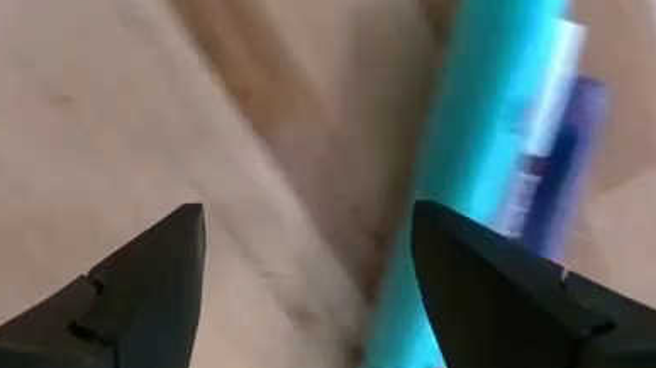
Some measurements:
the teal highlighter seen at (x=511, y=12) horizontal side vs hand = Right.
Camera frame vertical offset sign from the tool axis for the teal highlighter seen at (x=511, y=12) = Up.
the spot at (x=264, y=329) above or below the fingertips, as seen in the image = Below.
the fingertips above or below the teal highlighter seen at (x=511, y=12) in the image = Below.
